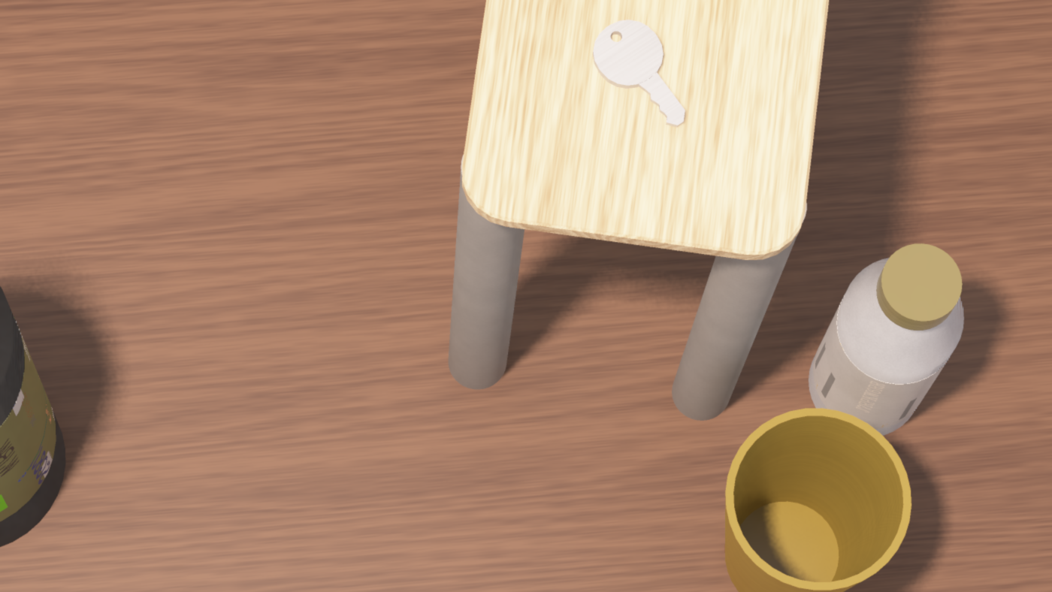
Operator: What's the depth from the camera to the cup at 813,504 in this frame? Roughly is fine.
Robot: 128cm
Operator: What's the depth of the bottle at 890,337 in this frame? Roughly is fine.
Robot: 118cm
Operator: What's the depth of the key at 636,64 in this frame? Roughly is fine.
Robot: 107cm
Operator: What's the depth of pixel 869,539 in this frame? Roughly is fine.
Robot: 123cm
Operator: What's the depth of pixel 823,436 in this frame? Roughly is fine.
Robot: 121cm
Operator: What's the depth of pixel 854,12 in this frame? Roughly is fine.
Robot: 135cm
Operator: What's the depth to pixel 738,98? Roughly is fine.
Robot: 107cm
